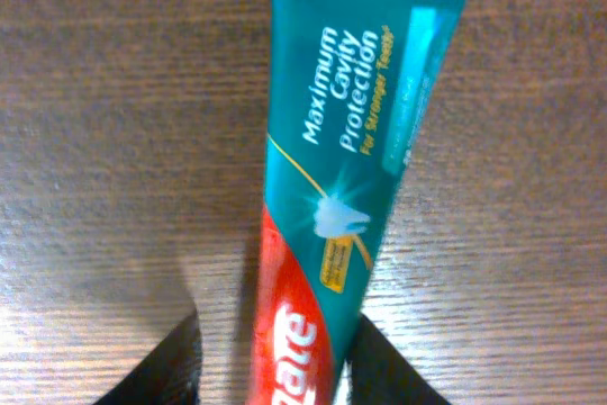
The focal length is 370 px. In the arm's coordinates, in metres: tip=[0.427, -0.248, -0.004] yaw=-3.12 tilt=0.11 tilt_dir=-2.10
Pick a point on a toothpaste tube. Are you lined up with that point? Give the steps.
Toothpaste tube: pixel (359, 48)
Going straight down, the gripper lands at: (263, 335)
Gap right in the image ≈ 0.015 m
Gap up in the image ≈ 0.068 m
Image right, in the arm's axes = (cos(yaw), sin(yaw)) = (cos(-3.12), sin(-3.12)) = (-1.000, -0.022)
Image up, in the arm's axes = (-sin(yaw), cos(yaw)) = (0.022, -1.000)
Move = gap right * image right + gap up * image up = 0.015 * (-1.000, -0.022) + 0.068 * (0.022, -1.000) = (-0.014, -0.068) m
Target = tip + move = (0.427, -0.248) + (-0.014, -0.068) = (0.413, -0.316) m
Distance to move = sqrt((-0.014)^2 + (-0.068)^2) = 0.069 m
Lined up (within 0.02 m)? 0.069 >= 0.02, so no
